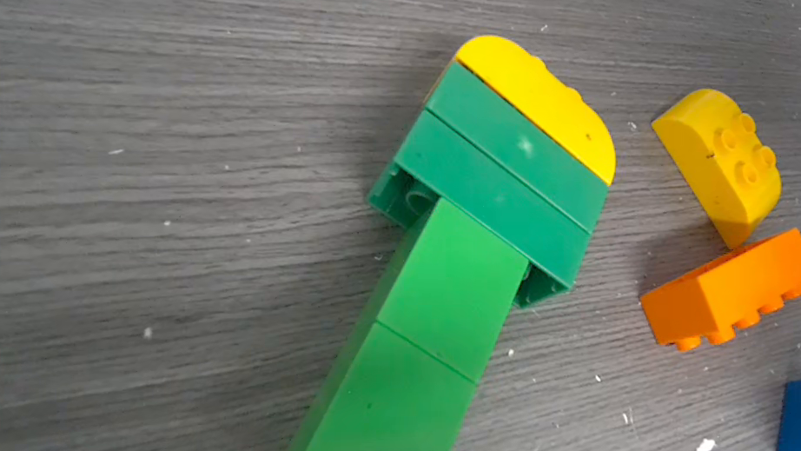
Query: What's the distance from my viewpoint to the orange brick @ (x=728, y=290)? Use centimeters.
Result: 20.2 cm
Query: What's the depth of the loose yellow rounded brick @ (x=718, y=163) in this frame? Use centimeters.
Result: 23.6 cm
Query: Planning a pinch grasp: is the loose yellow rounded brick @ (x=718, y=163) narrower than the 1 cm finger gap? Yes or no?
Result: no
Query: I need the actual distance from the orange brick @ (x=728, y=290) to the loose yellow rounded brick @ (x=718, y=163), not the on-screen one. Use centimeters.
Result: 5.9 cm
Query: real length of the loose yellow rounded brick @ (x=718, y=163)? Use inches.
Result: 2.3 in
